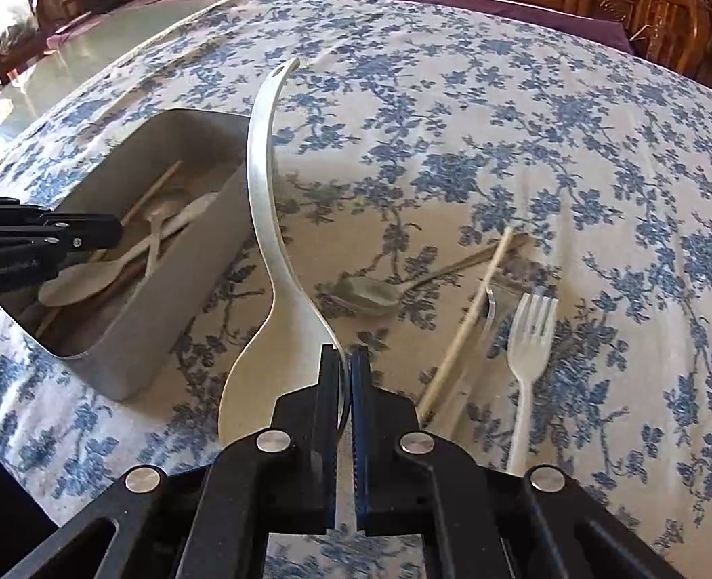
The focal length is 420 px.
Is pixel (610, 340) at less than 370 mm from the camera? yes
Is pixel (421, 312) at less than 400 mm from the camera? yes
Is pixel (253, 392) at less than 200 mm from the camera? yes
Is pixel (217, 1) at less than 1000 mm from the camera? yes
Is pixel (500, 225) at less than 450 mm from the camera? yes
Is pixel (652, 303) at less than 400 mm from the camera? yes
